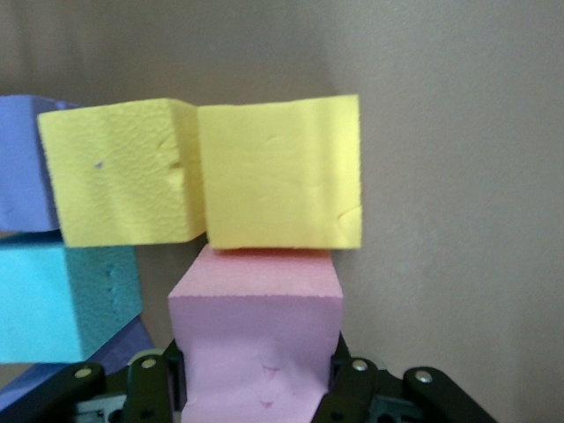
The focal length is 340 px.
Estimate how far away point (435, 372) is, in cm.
10.7
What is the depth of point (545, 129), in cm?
17.3
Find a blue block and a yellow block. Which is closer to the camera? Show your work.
Blue block: at (28, 211), depth ≈ 15.1 cm
Yellow block: at (280, 162), depth ≈ 13.1 cm
Compare the depths: 13.1 < 15.1
Answer: yellow block
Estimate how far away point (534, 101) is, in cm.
17.1
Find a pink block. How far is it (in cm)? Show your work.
Location: (257, 313)
Opposite edges: (174, 334), (338, 334)
Size in pixels = 338 - 174 = 164 px
True size ≈ 5.7 cm
Distance = focal length × true size / size in pixels = 340 × 5.7 / 164 = 11.8 cm
